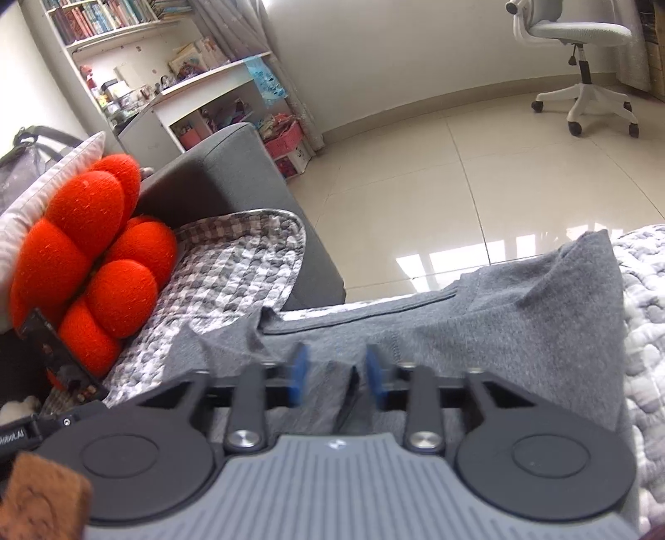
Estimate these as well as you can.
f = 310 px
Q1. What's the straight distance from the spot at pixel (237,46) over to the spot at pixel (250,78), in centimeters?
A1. Roughly 37.4 centimeters.

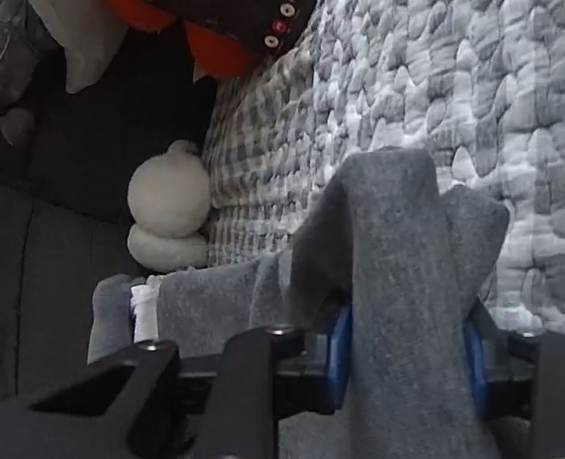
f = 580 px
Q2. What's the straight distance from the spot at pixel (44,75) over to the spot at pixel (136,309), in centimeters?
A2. Roughly 39.0 centimeters.

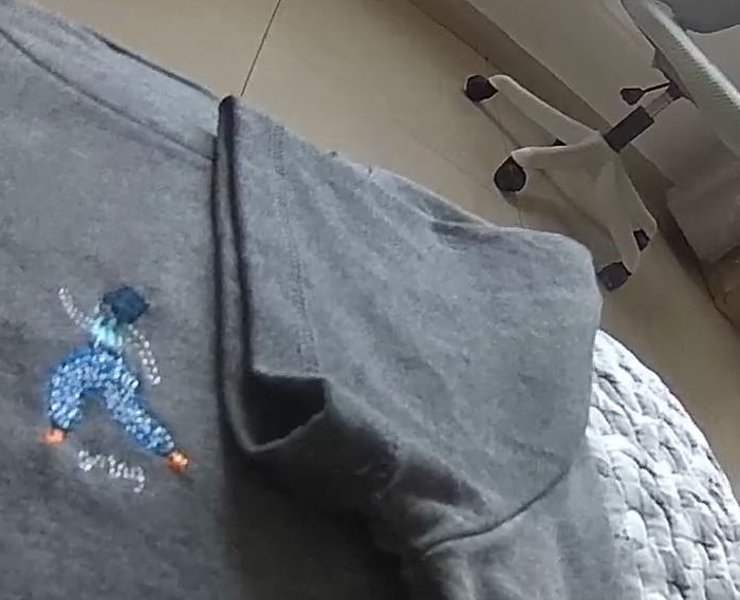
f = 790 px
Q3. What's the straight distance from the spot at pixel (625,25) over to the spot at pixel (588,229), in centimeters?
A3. Roughly 46.5 centimeters.

